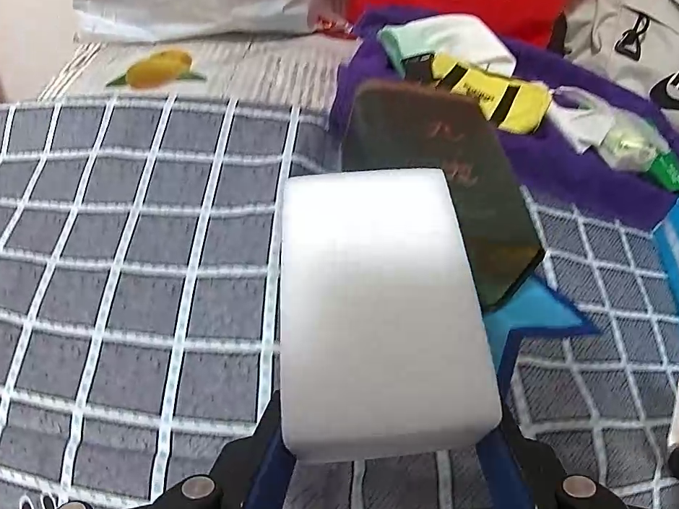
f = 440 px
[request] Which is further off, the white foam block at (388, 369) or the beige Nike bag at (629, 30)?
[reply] beige Nike bag
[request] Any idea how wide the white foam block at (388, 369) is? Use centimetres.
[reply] 4.9
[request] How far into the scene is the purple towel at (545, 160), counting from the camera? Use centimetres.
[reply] 28.6
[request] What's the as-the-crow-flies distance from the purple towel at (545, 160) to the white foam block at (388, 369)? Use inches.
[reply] 9.5
